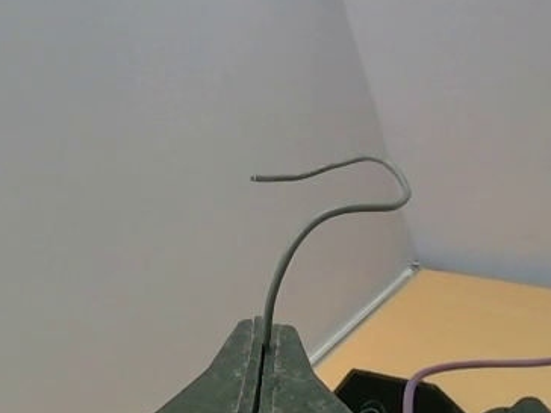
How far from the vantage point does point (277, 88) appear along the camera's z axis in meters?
0.970

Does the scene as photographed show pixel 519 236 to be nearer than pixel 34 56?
No

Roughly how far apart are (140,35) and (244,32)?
0.573 ft

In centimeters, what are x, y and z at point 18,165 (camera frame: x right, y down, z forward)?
(-30.7, -4.8, 72.3)

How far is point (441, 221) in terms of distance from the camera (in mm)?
1145

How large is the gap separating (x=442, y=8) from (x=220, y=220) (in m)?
0.478

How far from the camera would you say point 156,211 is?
33.30 inches

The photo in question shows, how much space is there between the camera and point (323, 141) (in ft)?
3.426

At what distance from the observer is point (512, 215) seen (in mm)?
1019

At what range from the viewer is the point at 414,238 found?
3.991 feet

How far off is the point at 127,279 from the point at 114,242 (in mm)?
55

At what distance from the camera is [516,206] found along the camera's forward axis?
100.6 cm

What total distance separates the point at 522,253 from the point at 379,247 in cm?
26.9

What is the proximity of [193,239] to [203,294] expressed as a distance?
0.287ft

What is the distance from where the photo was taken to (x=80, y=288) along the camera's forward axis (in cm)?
77.9

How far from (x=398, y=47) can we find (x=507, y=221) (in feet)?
1.168

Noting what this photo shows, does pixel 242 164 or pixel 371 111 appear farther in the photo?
pixel 371 111

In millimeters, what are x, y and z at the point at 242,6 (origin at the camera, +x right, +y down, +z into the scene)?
(-48, -295, 916)

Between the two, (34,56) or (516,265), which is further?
(516,265)

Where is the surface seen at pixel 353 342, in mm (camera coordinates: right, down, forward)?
(142, 247, 1054)

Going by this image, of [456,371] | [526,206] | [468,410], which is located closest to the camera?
[468,410]

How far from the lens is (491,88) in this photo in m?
0.948

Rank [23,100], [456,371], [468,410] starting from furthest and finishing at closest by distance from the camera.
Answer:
[456,371] → [468,410] → [23,100]
